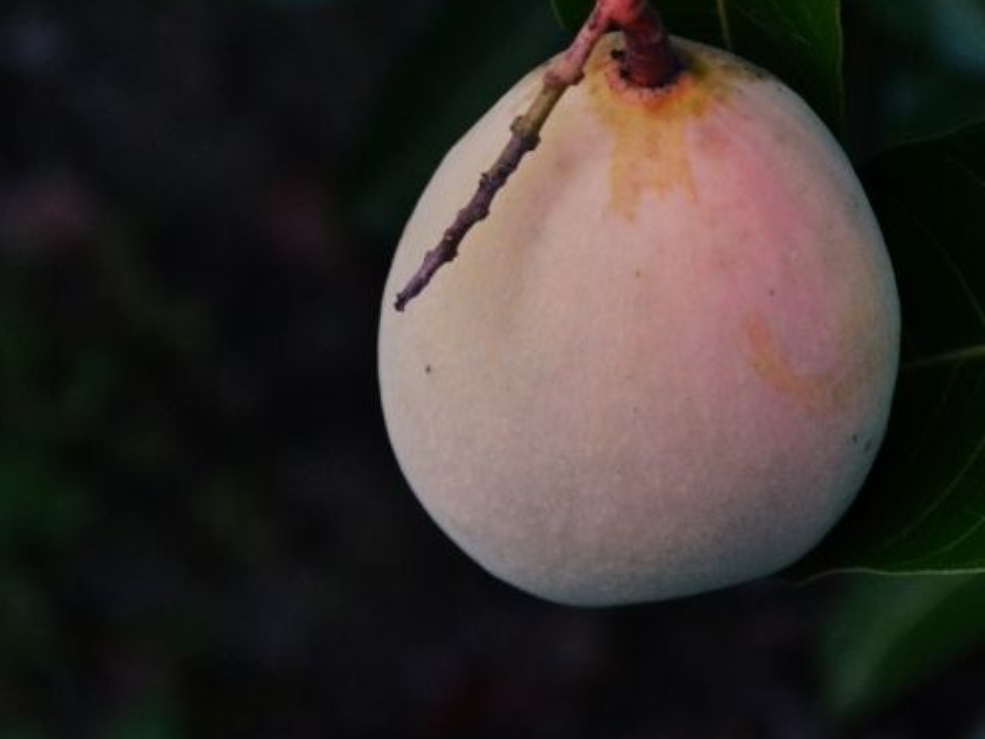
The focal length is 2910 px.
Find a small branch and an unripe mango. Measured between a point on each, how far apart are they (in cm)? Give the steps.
Small branch: pixel (512, 153), depth: about 46.2 cm
Unripe mango: pixel (645, 339), depth: about 47.0 cm
Gap in the image plane: about 3.7 cm
Depth gap = 47.0 - 46.2 = 0.8 cm
Straight-line distance = sqrt(gap in the image plane^2 + depth gap^2) = sqrt(3.7^2 + 0.8^2) = 3.8 cm
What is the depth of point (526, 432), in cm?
47.8
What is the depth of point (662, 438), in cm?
47.4
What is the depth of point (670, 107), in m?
0.481
